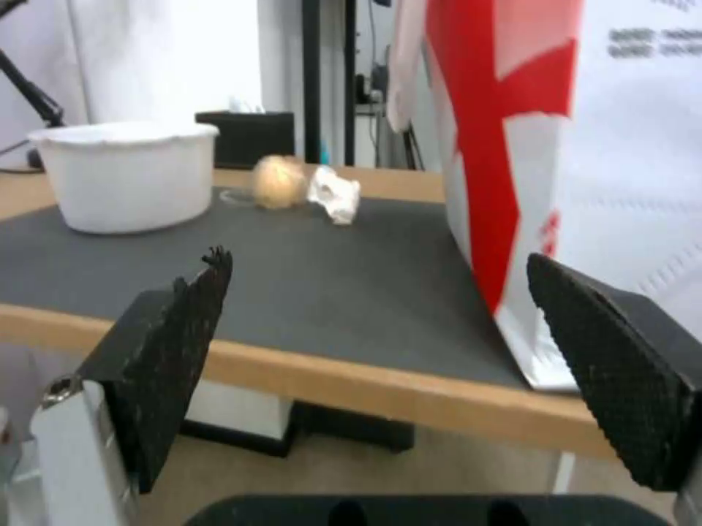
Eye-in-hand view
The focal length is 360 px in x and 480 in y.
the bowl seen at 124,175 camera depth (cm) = 42.4
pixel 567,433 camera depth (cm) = 22.0
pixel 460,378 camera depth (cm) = 24.2
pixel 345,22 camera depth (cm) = 141.3
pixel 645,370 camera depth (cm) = 7.4
